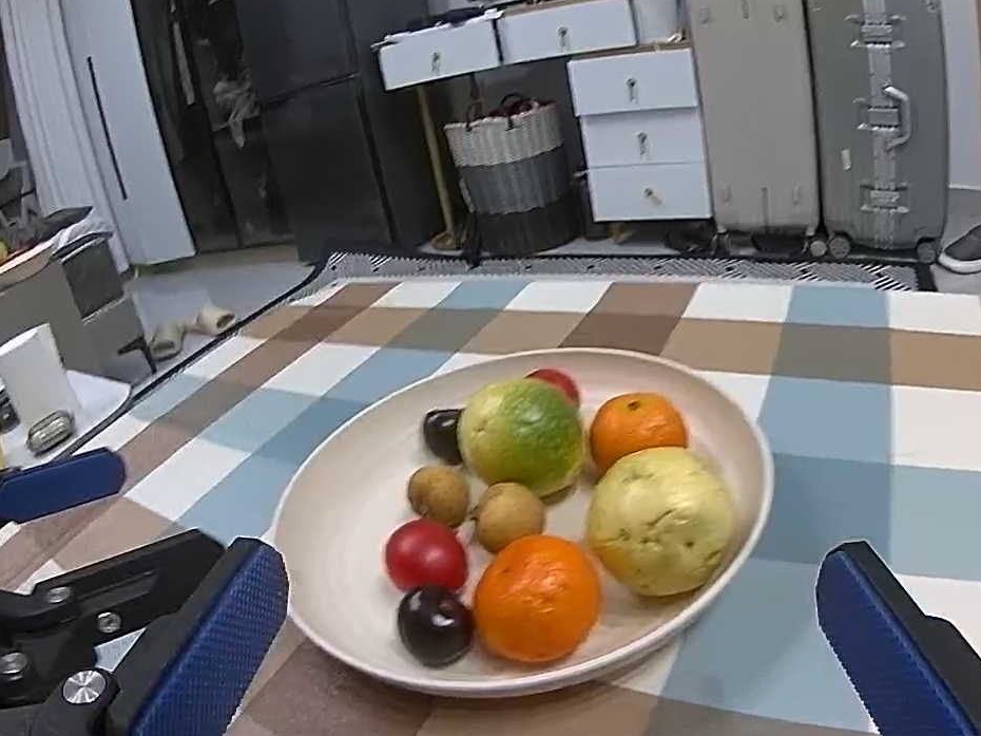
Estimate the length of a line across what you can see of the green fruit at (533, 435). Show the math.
Actual size ~ 4.9 cm
Opposite edges: (460, 419), (583, 447)
Size in the image = sqrt((583 - 460)**2 + (447 - 419)**2) = 126 px
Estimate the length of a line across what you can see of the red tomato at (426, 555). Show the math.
Actual size ~ 2.8 cm
Opposite edges: (385, 554), (466, 556)
Size in the image = sqrt((466 - 385)**2 + (556 - 554)**2) = 81 px
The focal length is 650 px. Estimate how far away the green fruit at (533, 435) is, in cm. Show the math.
Depth = focal length * actual size / size in the image = 650 * 4.9 / 126 = 25.3 cm
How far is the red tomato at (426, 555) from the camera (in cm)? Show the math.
Depth = focal length * actual size / size in the image = 650 * 2.8 / 81 = 22.5 cm
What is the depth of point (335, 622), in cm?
21.3
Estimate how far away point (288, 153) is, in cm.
218.5
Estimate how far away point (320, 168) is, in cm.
216.2
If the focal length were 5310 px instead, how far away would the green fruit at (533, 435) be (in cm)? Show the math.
Depth = focal length * actual size / size in the image = 5310 * 4.9 / 126 = 206.5 cm
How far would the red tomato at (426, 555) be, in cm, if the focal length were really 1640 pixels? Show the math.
Depth = focal length * actual size / size in the image = 1640 * 2.8 / 81 = 56.7 cm
